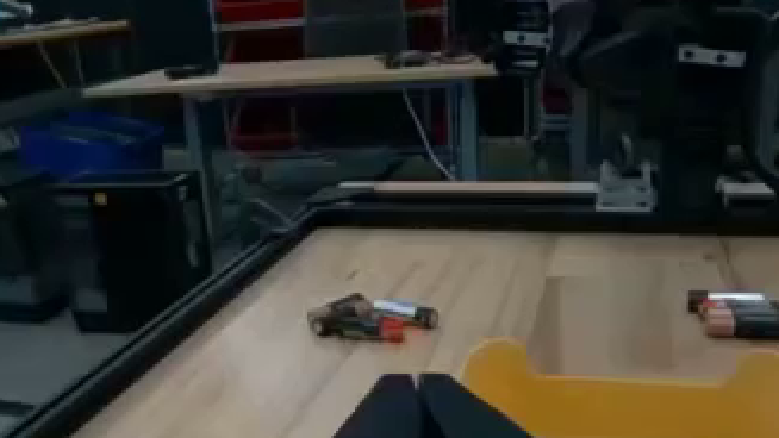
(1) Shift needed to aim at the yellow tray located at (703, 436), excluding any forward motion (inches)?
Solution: right: 6.5 inches; down: 5.8 inches
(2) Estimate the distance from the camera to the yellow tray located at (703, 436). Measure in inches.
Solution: roughly 14.8 inches
